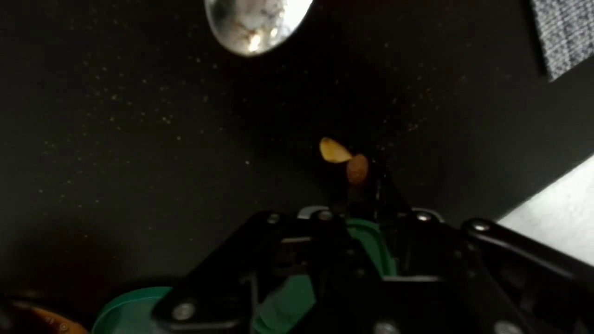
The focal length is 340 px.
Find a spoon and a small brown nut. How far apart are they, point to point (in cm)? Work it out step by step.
Spoon: at (252, 24), depth ≈ 10.2 cm
Small brown nut: at (358, 166), depth ≈ 15.6 cm
Offset across the image ≈ 5.9 cm
Depth offset = 15.6 - 10.2 = 5.4 cm
Distance = √(offset across the image² + depth offset²) = √(5.9² + 5.4²) = 8.0 cm
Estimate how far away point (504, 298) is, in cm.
7.9
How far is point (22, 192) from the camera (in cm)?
15.1
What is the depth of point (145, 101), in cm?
13.4
